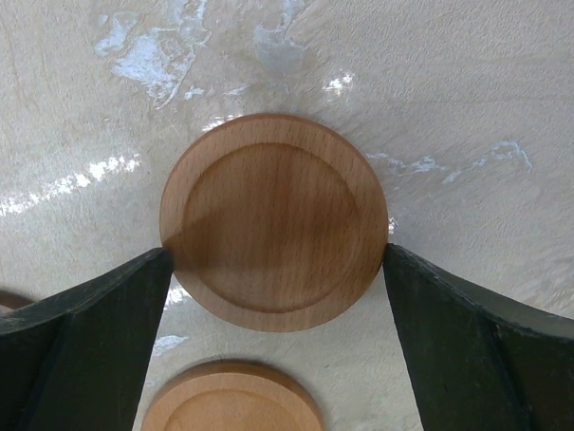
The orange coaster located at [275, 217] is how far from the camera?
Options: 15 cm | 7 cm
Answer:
15 cm
